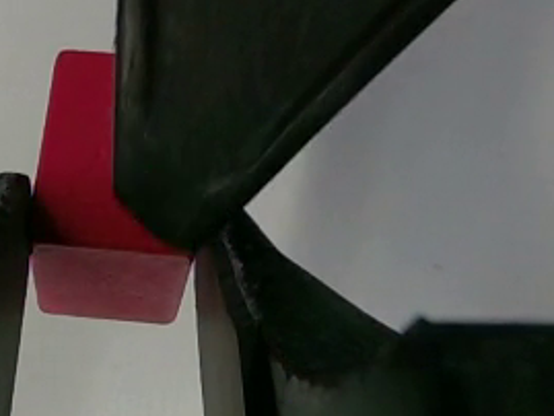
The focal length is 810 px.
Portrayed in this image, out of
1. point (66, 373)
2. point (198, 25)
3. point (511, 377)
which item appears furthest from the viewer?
point (66, 373)

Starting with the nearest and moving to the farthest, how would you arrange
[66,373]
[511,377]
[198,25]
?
1. [511,377]
2. [198,25]
3. [66,373]

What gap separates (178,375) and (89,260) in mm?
282

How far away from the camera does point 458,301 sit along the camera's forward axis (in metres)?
0.419

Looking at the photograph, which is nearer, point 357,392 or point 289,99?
point 357,392

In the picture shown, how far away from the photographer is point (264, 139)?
9.4cm

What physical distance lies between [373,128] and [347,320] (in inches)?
14.37

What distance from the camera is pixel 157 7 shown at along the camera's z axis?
3.71 inches

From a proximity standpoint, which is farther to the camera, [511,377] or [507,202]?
[507,202]

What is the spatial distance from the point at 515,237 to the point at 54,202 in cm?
32.6

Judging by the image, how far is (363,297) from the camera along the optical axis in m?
0.422

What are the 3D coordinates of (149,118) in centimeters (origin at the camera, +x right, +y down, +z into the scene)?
(-1.6, -1.1, 9.8)

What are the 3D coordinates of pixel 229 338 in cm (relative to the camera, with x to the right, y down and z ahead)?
(-0.6, 1.4, 9.2)

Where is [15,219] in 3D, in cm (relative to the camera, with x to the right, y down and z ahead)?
(-4.3, 0.2, 12.8)

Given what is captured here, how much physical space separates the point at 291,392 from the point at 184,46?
5.0 cm

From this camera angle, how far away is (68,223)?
13.9cm

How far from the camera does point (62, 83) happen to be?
149 mm

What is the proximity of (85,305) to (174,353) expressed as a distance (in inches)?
10.15

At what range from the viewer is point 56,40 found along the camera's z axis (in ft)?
1.571

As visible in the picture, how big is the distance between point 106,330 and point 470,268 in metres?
0.186

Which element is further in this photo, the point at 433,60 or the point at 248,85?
the point at 433,60

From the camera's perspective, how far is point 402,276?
424 millimetres

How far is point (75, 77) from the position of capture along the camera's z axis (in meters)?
0.150
